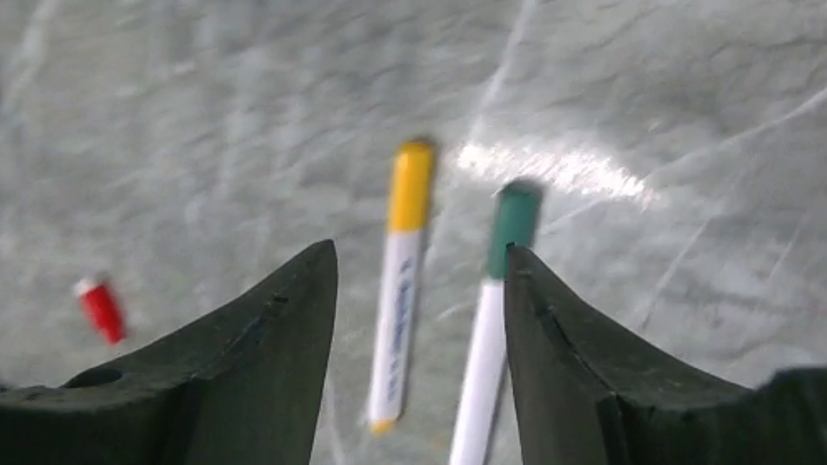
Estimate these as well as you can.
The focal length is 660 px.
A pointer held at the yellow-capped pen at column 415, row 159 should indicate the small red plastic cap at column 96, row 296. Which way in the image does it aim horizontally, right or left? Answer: Left.
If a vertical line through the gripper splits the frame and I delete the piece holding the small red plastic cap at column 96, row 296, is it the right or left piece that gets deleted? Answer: Left.
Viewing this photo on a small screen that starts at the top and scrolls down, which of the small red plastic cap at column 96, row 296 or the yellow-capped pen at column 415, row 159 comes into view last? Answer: The small red plastic cap.
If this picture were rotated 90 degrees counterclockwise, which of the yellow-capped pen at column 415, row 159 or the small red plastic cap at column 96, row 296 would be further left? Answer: The yellow-capped pen.
